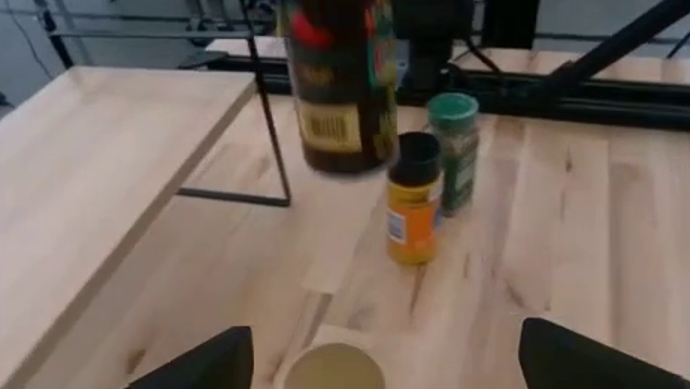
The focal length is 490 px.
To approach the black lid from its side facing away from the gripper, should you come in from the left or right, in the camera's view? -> right
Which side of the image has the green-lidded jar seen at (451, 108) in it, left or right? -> right
